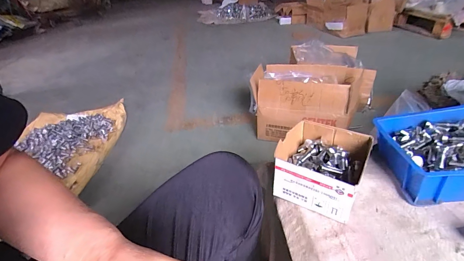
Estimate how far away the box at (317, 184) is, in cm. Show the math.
Edges: (331, 126), (304, 208)
Actual size ≈ 15.4 cm
Apparent size = √((331 - 304)² + (208 - 126)²) = 86 px
Focal length ≈ 270 px
Distance from the camera = focal length · actual size / apparent size = 270 · 15.4 / 86 = 48.3 cm
